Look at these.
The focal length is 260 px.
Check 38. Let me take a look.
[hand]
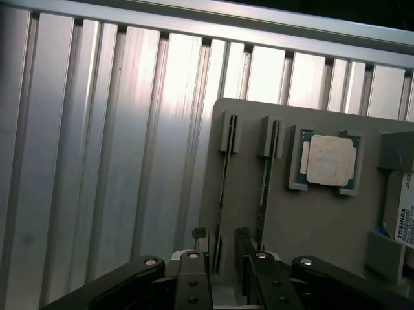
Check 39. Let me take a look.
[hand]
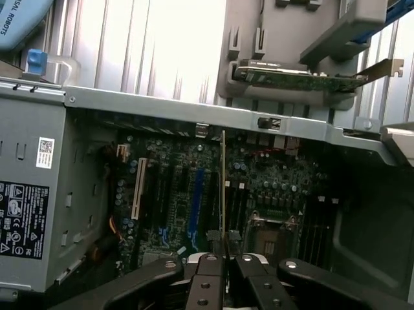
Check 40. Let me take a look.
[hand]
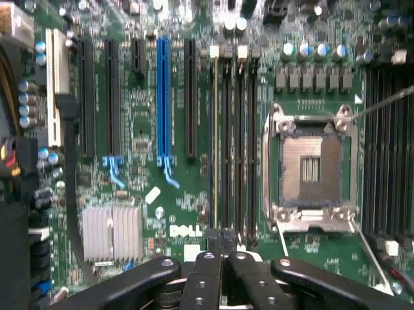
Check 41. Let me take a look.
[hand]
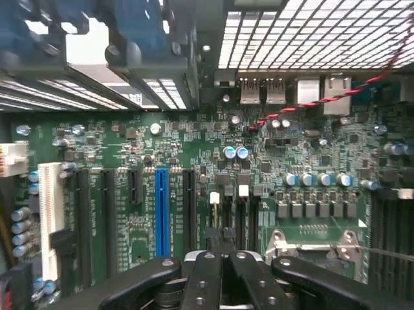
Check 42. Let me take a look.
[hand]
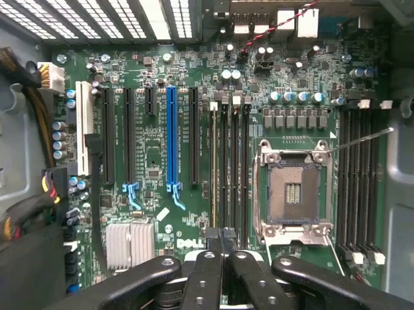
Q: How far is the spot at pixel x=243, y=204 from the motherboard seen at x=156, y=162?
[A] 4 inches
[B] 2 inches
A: [A] 4 inches
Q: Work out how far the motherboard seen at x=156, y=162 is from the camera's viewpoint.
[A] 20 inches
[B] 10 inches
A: [B] 10 inches
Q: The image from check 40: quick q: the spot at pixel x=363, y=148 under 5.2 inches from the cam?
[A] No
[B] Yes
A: [A] No
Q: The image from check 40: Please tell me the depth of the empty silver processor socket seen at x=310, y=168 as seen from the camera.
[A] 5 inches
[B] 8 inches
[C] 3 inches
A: [B] 8 inches
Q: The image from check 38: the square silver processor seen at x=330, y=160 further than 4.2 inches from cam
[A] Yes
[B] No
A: [A] Yes
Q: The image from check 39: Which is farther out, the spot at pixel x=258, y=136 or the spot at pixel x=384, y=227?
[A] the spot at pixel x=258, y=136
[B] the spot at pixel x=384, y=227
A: [A] the spot at pixel x=258, y=136
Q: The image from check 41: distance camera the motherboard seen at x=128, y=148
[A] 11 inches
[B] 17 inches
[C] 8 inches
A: [C] 8 inches
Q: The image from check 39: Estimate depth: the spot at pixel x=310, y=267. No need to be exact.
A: 4 inches
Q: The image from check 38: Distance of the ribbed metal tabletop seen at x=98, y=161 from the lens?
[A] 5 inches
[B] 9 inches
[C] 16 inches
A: [B] 9 inches
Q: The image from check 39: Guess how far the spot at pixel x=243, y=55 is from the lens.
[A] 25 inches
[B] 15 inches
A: [B] 15 inches
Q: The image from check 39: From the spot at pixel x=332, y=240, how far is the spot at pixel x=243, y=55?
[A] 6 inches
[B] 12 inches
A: [B] 12 inches
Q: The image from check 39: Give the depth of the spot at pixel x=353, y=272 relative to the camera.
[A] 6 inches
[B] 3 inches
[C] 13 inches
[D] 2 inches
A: [C] 13 inches
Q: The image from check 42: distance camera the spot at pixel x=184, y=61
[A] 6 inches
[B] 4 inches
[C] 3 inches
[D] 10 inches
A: [D] 10 inches
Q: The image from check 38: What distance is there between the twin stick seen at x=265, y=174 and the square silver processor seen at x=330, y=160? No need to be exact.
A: 2 inches
